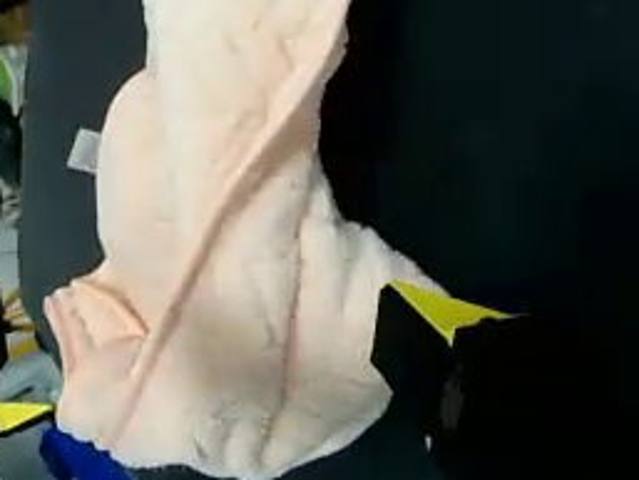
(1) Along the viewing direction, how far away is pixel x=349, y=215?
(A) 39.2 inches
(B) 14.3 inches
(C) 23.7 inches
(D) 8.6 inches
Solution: D
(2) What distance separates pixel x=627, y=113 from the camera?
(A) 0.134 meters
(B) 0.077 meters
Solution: A
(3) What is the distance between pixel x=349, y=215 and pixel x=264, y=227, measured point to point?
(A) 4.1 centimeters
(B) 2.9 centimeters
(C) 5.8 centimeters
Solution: C
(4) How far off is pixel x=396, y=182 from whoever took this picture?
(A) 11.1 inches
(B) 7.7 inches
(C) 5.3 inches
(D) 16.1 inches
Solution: B
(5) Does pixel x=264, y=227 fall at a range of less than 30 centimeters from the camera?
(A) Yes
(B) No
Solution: A
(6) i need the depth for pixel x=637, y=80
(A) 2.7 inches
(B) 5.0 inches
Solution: B
